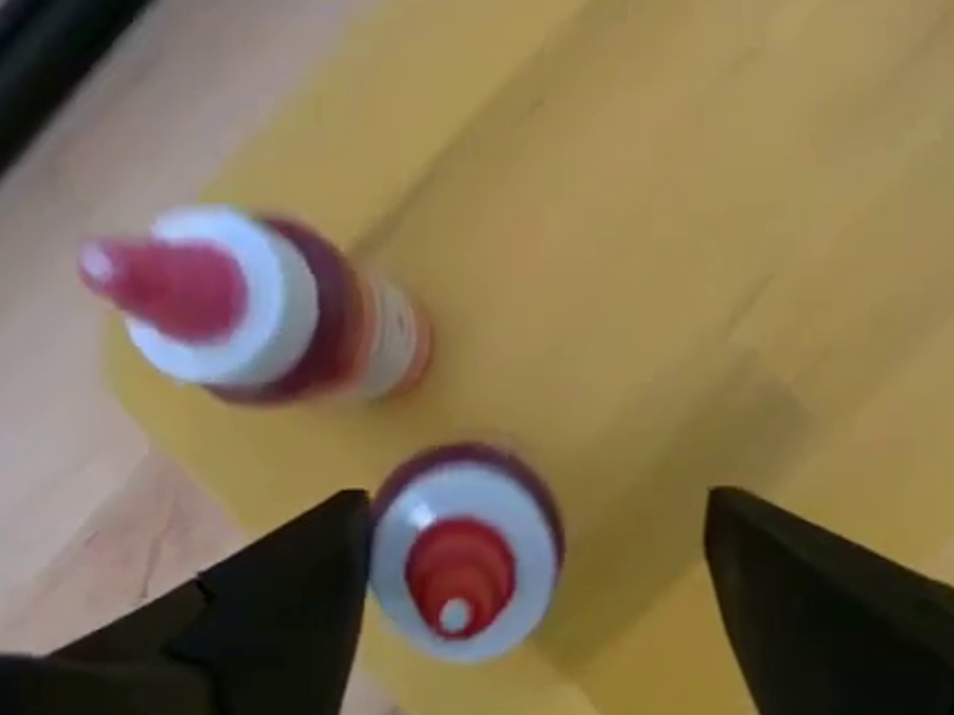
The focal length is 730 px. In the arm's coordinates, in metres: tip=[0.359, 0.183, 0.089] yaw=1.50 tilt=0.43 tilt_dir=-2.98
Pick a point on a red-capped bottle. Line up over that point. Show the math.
Red-capped bottle: at (462, 551)
Where the gripper would land: (545, 526)
Error right in the image ~ -0.011 m
Error up in the image ~ -0.003 m
Image right, in the arm's axes = (cos(yaw), sin(yaw)) = (cos(1.50), sin(1.50)) = (0.071, 0.997)
Image up, in the arm's axes = (-sin(yaw), cos(yaw)) = (-0.997, 0.071)
Move = error right * image right + error up * image up = -0.011 * (0.071, 0.997) + (-0.003) * (-0.997, 0.071) = (0.002, -0.011) m
Target = tip + move = (0.359, 0.183) + (0.002, -0.011) = (0.361, 0.172) m
Length of the move = sqrt(0.002**2 + (-0.011)**2) = 0.011 m
Lined up before moving (within 0.02 m)? 0.011 < 0.02, so yes
